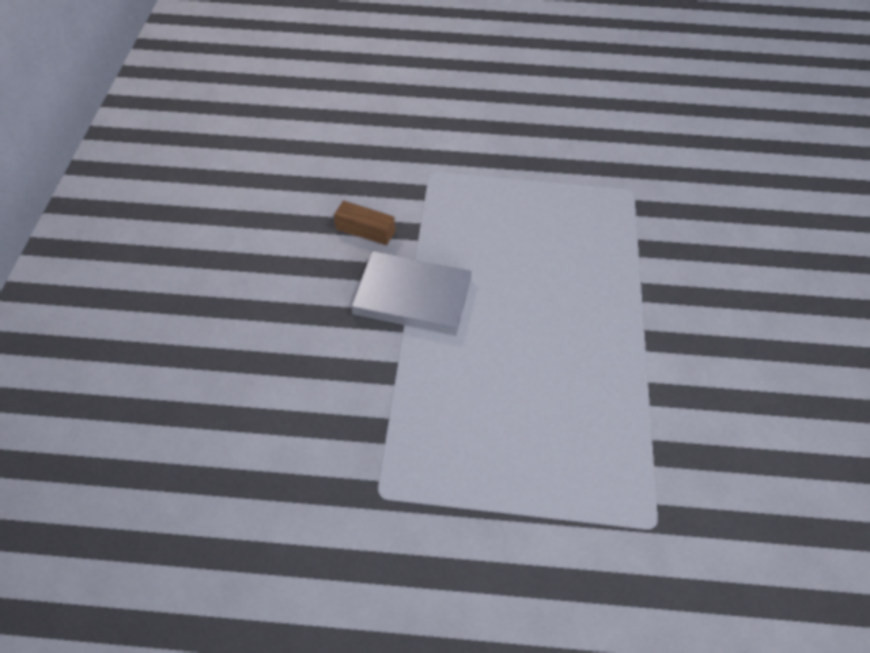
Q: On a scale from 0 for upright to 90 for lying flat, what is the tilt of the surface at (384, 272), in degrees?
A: 90°
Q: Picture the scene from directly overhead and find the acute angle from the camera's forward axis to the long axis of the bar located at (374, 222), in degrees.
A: 70°
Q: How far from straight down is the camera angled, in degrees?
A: 34°
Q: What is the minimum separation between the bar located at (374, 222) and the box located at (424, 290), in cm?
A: 2 cm
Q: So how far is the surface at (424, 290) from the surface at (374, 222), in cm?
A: 10 cm
